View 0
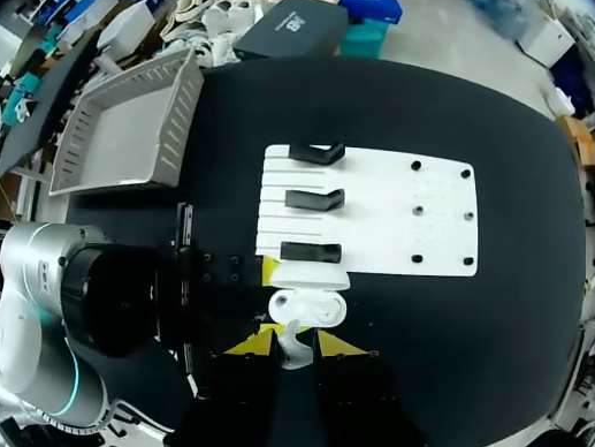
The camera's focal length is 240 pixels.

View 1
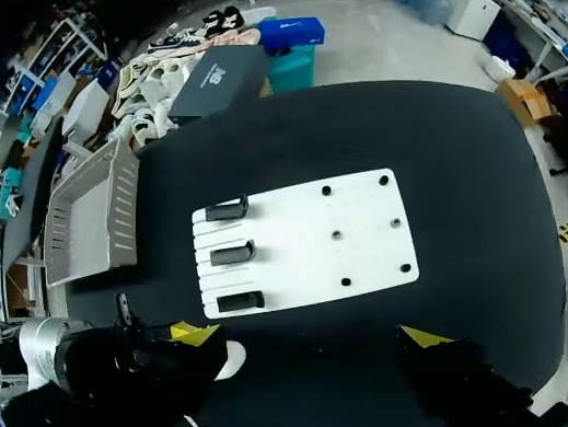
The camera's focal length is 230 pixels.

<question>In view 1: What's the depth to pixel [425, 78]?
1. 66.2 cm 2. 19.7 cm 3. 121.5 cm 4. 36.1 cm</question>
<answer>3</answer>
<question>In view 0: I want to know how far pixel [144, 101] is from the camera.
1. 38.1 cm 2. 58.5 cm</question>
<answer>1</answer>
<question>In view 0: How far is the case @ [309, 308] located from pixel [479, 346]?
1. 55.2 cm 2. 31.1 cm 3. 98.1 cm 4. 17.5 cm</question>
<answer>2</answer>
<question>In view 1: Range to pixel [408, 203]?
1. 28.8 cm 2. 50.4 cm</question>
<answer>1</answer>
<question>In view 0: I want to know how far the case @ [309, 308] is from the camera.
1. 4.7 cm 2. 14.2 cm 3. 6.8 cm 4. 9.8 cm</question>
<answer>2</answer>
